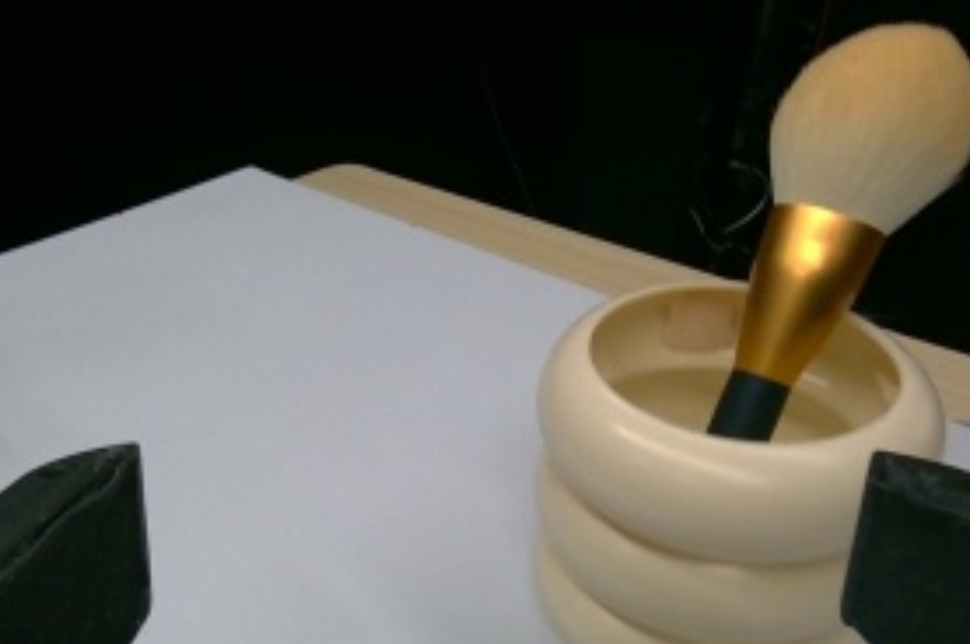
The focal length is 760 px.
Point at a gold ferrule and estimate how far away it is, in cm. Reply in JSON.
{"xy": [821, 246], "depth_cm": 19.9}
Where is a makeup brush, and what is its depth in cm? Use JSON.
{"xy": [877, 110], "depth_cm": 18.9}
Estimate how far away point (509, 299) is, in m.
0.43
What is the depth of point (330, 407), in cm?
36.2
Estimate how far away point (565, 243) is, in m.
0.53
